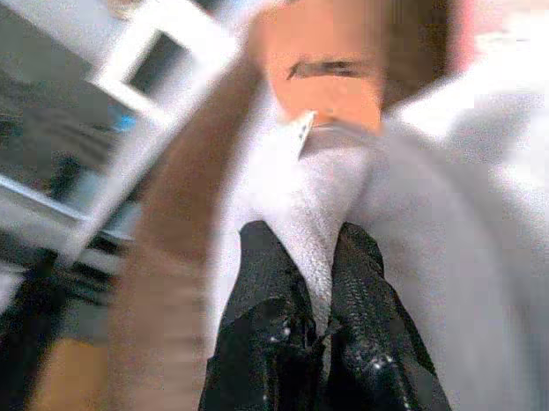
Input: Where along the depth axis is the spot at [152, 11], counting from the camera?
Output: Approximately 102.9cm.
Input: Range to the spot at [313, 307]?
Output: Approximately 6.2cm.
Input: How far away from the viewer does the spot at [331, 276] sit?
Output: Approximately 6.5cm.
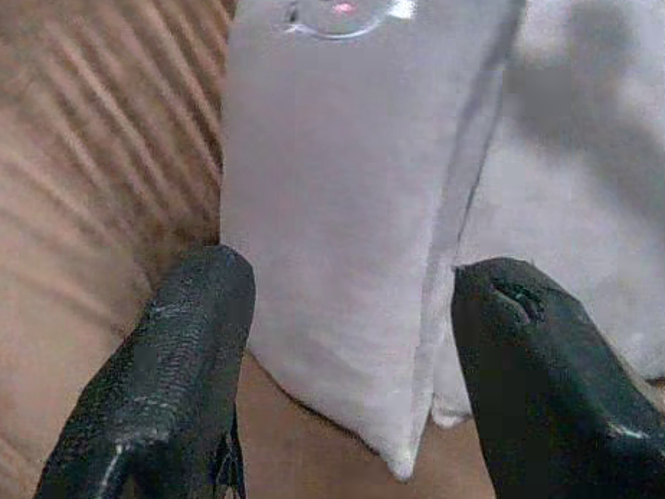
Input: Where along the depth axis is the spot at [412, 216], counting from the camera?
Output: Approximately 38.9cm.
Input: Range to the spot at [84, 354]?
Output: Approximately 48.8cm.
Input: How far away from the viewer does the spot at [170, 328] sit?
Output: Approximately 7.1cm.
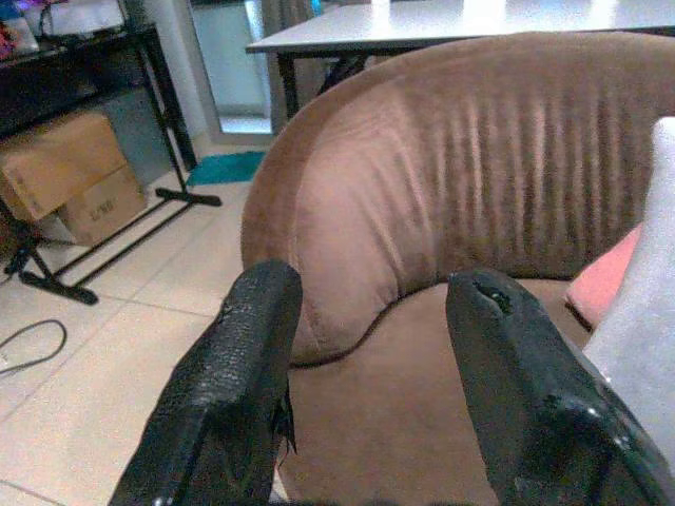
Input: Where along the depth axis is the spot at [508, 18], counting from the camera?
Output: Approximately 89.4cm.
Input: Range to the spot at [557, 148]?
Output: Approximately 65.4cm.
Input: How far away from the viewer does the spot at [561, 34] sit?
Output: Approximately 67.3cm.
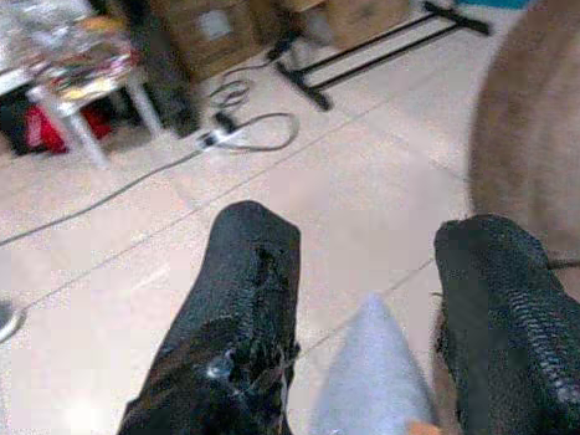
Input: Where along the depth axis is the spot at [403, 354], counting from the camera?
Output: Approximately 57.1cm.
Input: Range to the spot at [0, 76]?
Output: Approximately 162.5cm.
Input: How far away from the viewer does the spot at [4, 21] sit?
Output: Approximately 147.0cm.
